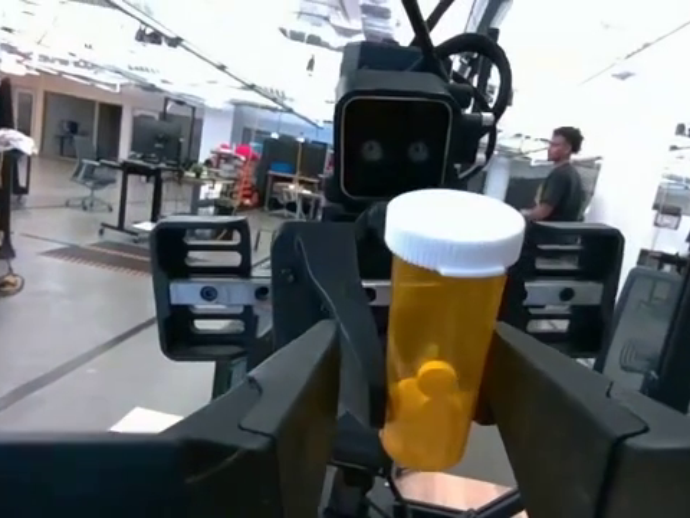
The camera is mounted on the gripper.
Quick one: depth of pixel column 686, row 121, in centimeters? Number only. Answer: 389.6
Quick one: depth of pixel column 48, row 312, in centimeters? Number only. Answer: 325.1
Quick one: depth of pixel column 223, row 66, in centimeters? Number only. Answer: 533.9
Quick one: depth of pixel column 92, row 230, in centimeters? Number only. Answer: 544.1
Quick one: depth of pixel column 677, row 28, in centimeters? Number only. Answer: 401.0
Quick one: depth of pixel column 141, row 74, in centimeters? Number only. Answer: 534.3
